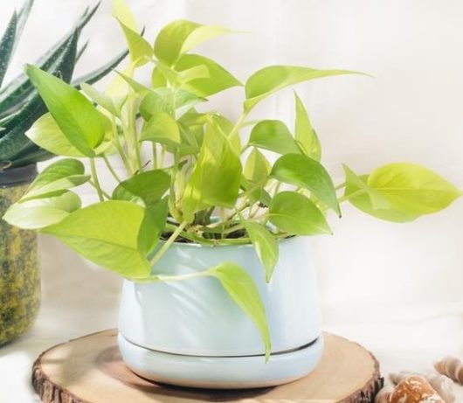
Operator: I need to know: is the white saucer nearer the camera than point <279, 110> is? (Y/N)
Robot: Y
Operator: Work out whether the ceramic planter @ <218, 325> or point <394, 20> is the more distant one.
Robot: Point <394, 20>
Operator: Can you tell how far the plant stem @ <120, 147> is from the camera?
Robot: 107.3 centimeters
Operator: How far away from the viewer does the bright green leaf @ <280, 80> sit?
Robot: 107.6 centimeters
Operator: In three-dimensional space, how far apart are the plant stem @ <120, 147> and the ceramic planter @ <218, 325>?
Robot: 15.3 centimeters
